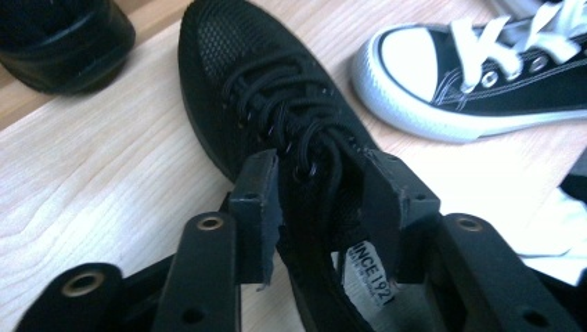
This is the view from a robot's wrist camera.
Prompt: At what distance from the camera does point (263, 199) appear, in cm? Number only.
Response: 7.8

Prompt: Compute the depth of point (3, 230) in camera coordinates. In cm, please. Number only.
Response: 19.2

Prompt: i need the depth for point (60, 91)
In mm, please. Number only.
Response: 200

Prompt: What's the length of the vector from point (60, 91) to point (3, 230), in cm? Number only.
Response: 9.6

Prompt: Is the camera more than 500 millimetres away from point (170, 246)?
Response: nope

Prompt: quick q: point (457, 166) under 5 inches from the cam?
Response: nope

